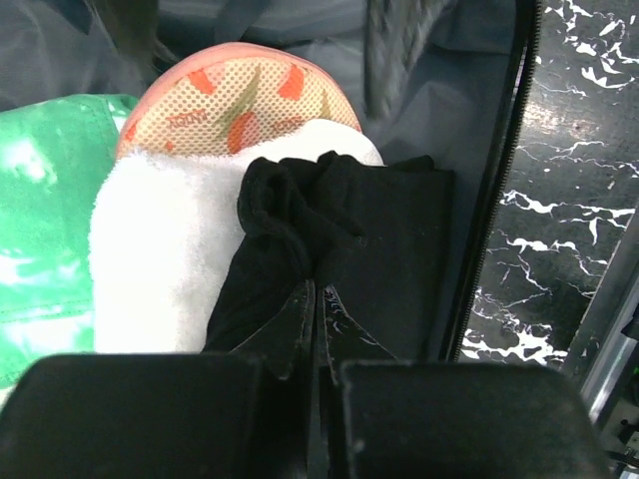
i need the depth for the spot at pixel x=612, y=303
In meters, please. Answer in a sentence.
Along the camera's viewing axis, the spot at pixel x=612, y=303 is 0.348m out.
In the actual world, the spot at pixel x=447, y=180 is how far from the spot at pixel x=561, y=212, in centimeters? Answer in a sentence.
A straight line from the spot at pixel x=447, y=180 to the spot at pixel x=561, y=212 would be 14.4cm long.
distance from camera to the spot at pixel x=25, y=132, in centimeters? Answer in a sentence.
The estimated depth of the spot at pixel x=25, y=132 from the camera is 23.2cm.
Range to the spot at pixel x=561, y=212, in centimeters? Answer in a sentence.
The spot at pixel x=561, y=212 appears at a camera distance of 32.7cm.
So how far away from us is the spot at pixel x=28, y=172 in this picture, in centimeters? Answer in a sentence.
Relative to the camera, the spot at pixel x=28, y=172 sits at a depth of 23.1cm.
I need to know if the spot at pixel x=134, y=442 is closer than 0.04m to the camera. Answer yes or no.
Yes
